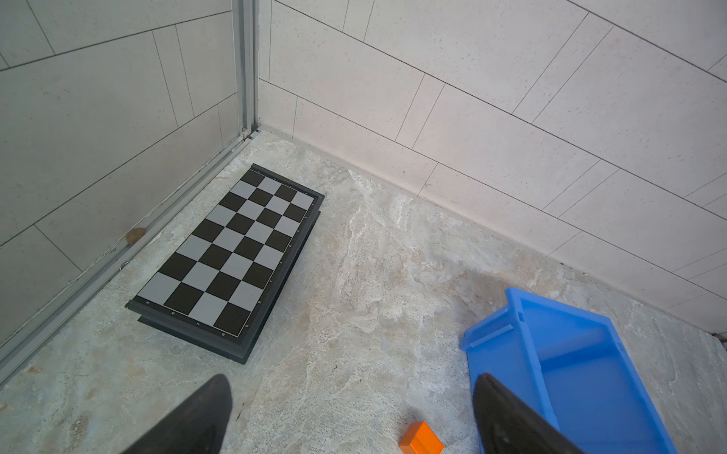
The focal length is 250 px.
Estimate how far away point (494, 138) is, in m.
0.44
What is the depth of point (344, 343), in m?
0.31
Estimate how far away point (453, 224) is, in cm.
49.5
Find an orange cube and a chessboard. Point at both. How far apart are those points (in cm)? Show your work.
Orange cube: pixel (422, 434), depth ≈ 26.4 cm
Chessboard: pixel (208, 298), depth ≈ 26.7 cm
Difference across the image ≈ 26.0 cm
Depth difference = 26.7 − 26.4 = 0.3 cm
Distance = √(difference across the image² + depth difference²) = √(26.0² + 0.3²) = 26.0 cm
